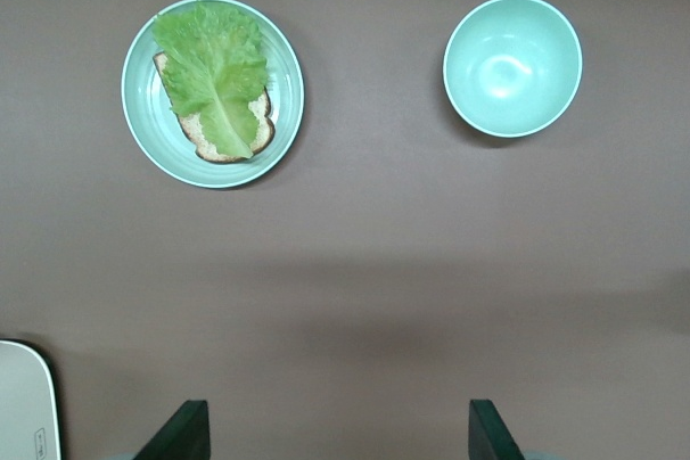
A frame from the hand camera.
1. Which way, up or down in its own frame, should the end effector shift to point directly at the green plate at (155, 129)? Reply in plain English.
For pointing at the green plate at (155, 129), the required vertical shift in the gripper frame is up.
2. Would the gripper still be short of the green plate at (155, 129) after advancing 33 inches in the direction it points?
no
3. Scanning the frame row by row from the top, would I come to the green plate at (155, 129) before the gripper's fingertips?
Yes.
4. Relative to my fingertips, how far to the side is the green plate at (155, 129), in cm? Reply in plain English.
The off-center distance of the green plate at (155, 129) from the gripper centerline is 22.8 centimeters to the left.
